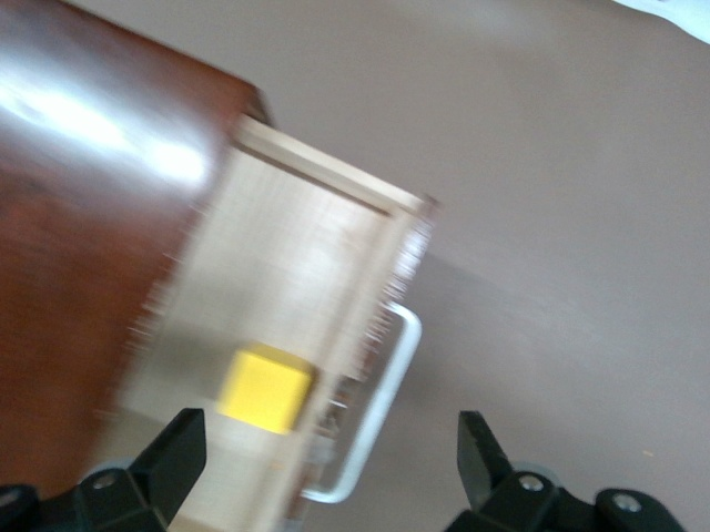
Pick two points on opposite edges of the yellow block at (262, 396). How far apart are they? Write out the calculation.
Actual size ~ 5.9 cm
Edges: (253, 423), (280, 349)
Size in pixels = sqrt((280 - 253)**2 + (423 - 349)**2) = 79 px
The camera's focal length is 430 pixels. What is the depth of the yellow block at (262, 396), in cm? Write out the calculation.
Depth = focal length * actual size / size in pixels = 430 * 5.9 / 79 = 32.1 cm
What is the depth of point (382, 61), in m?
0.491
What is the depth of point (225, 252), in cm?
35.7
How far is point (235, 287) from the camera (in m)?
0.357
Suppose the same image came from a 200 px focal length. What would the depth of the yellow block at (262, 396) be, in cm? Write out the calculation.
Depth = focal length * actual size / size in pixels = 200 * 5.9 / 79 = 14.9 cm
